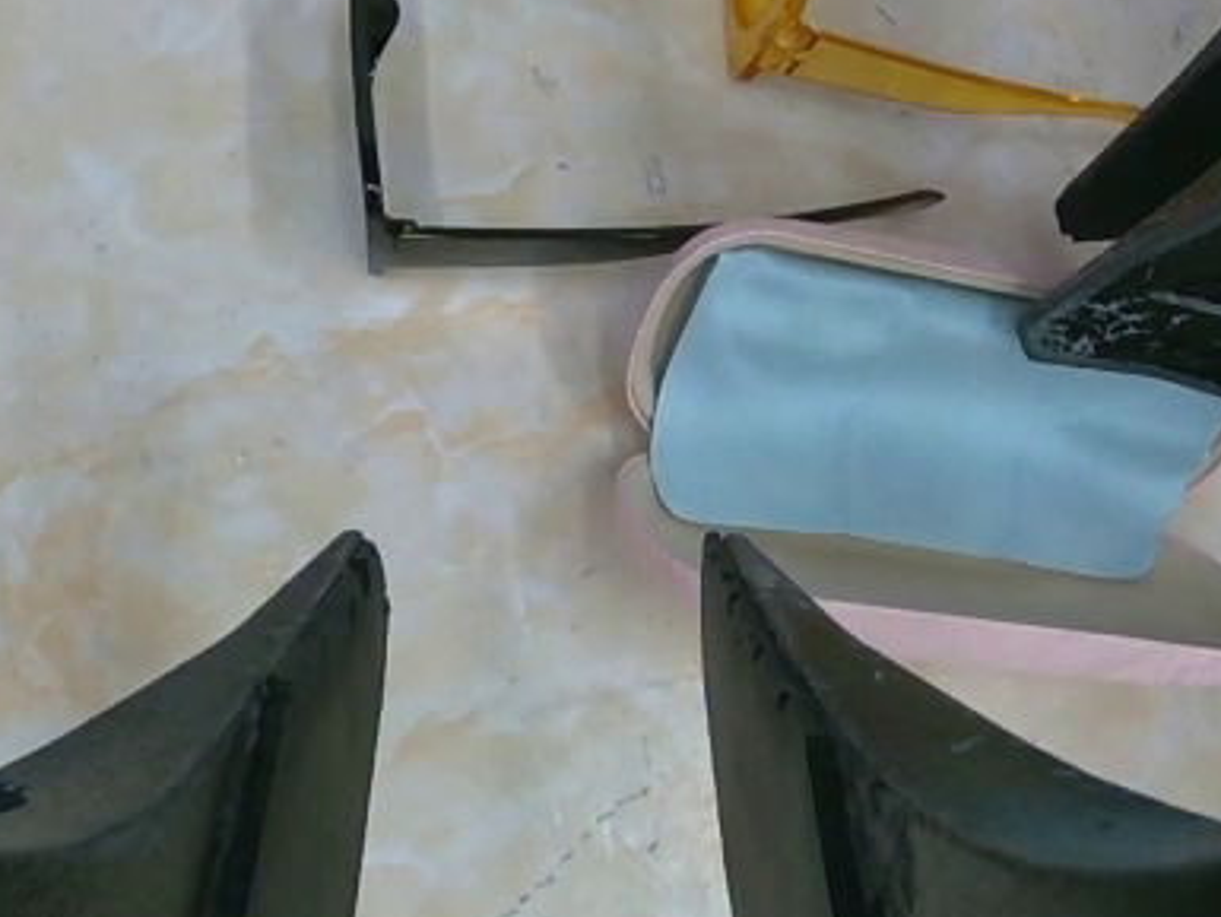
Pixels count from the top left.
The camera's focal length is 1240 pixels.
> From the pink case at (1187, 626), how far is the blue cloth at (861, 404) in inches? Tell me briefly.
3.4 in
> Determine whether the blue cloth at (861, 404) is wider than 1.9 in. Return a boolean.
True
